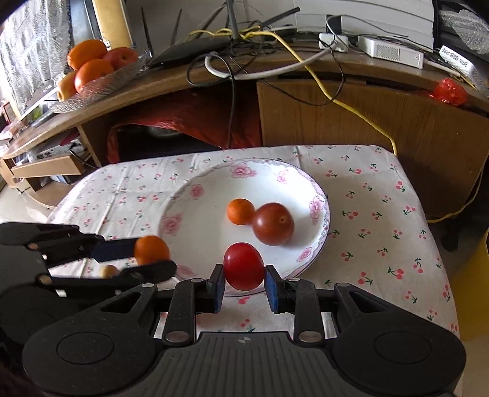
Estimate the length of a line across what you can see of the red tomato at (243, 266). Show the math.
True size ≈ 3.1 cm
Opposite edges: (241, 242), (246, 290)
Apparent size = √((246 - 241)² + (290 - 242)²) = 48 px
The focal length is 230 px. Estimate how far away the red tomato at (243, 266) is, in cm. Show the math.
Distance = focal length × true size / apparent size = 230 × 3.1 / 48 = 14.9 cm
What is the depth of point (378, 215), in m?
0.233
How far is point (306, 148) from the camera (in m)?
0.322
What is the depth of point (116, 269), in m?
0.230
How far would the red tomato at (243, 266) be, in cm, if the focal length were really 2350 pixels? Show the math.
Distance = focal length × true size / apparent size = 2350 × 3.1 / 48 = 151.8 cm
